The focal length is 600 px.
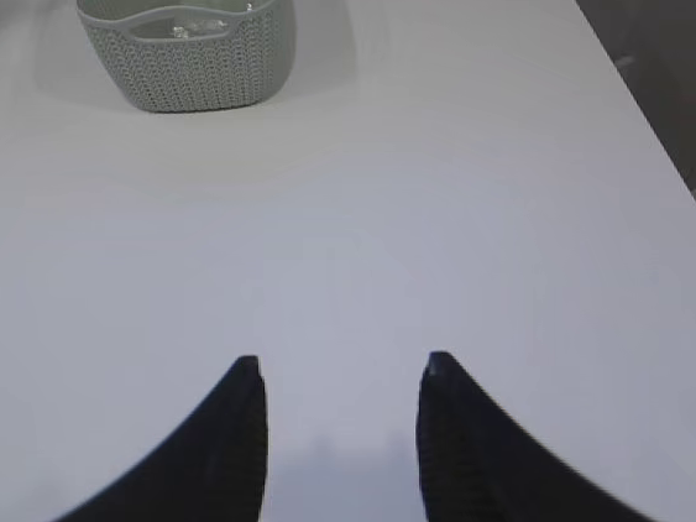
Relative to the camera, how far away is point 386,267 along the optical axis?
0.405m

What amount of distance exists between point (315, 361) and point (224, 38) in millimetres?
238

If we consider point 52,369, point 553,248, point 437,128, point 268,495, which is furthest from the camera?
point 437,128

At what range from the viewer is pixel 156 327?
37.7 centimetres

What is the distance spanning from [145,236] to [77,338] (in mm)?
82

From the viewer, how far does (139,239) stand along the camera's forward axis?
16.40 inches

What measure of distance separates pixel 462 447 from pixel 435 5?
57.5 centimetres

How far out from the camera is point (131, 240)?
1.367 feet

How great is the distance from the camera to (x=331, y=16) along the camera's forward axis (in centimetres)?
57.6

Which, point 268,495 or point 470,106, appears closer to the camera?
point 268,495

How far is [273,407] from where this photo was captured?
1.142 ft

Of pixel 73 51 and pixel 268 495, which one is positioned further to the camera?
pixel 73 51

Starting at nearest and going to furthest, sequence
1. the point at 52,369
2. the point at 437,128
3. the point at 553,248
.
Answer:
the point at 52,369, the point at 553,248, the point at 437,128

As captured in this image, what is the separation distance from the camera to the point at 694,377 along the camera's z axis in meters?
0.362

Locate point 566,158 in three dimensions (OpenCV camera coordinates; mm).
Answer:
(168, -78, 466)

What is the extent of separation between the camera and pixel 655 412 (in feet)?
1.148

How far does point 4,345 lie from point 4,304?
1.18 inches

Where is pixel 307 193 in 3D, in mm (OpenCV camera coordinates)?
(-30, -50, 443)

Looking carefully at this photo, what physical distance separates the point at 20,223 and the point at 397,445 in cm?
29.8

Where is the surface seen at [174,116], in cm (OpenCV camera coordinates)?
(-14.0, -11.7, 49.0)

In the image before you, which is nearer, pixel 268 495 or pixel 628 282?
pixel 268 495

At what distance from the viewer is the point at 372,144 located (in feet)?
1.556

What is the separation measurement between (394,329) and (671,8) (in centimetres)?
71.8
